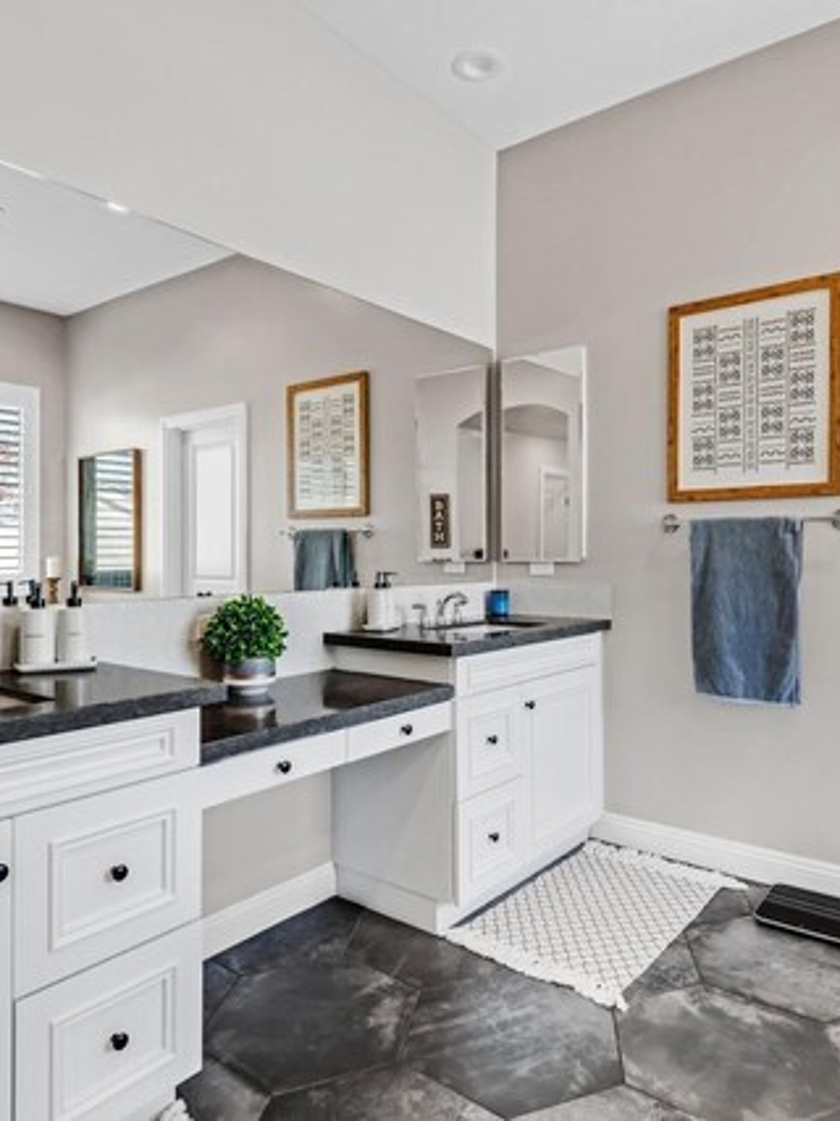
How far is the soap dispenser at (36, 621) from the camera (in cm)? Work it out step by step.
Endpoints: (38, 581), (34, 671)
True span: about 21.2 cm
Span in the image = sqrt((38 - 34)^2 + (671 - 581)^2) = 90 px
Focal length: about 820 px
Depth = focal length * true span / span in the image = 820 * 21.2 / 90 = 193.2 cm
